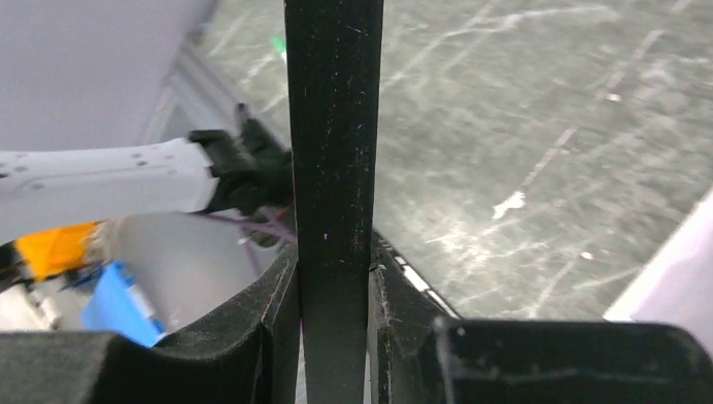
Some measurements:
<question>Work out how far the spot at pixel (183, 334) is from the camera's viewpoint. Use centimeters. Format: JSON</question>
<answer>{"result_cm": 7}</answer>
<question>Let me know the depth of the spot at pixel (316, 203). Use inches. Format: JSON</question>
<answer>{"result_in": 4}</answer>
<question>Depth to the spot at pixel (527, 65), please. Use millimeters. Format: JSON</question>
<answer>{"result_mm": 425}</answer>
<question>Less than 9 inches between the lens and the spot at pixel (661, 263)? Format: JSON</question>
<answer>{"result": false}</answer>
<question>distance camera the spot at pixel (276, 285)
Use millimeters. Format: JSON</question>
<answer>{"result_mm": 103}</answer>
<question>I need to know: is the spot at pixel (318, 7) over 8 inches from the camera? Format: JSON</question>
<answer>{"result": false}</answer>
